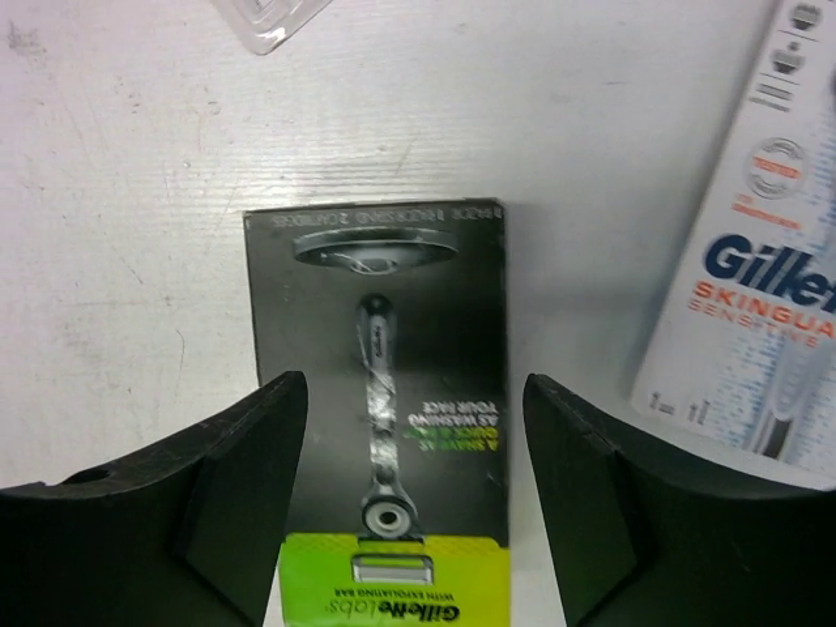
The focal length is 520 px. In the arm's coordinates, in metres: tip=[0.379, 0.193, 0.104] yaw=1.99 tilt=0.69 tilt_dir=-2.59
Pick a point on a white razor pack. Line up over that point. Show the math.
White razor pack: pixel (738, 369)
Where the gripper would land: (419, 342)
Offset right in the picture: about 0.131 m
Offset up in the picture: about -0.017 m
Picture right, in the arm's axes = (cos(yaw), sin(yaw)) = (cos(1.99), sin(1.99)) = (-0.407, 0.913)
Picture up, in the arm's axes = (-sin(yaw), cos(yaw)) = (-0.913, -0.407)
Move = offset right * picture right + offset up * picture up = 0.131 * (-0.407, 0.913) + (-0.017) * (-0.913, -0.407) = (-0.038, 0.127) m
New position = tip + move = (0.379, 0.193) + (-0.038, 0.127) = (0.341, 0.320) m
Distance to move = sqrt((-0.038)^2 + 0.127^2) = 0.133 m
Lined up already (within 0.02 m)? 0.133 >= 0.02, so no
